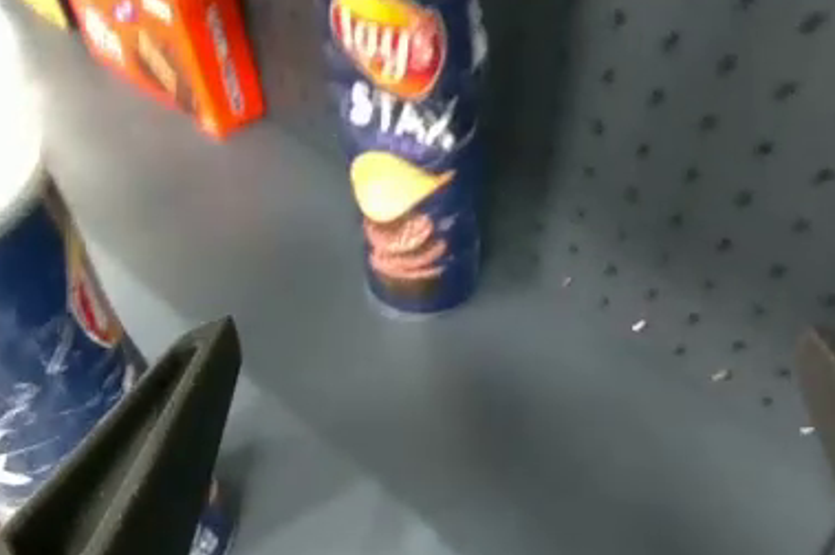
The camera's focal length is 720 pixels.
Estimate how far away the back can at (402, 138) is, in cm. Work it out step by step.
Real size ≈ 5.9 cm
Opposite edges: (347, 145), (478, 130)
Size in pixels = √((478 − 347)² + (145 − 130)²) = 132 px
Distance from the camera = focal length × real size / size in pixels = 720 × 5.9 / 132 = 32.2 cm
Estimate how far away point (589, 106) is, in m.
0.329
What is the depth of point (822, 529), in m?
0.337
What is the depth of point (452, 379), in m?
0.391
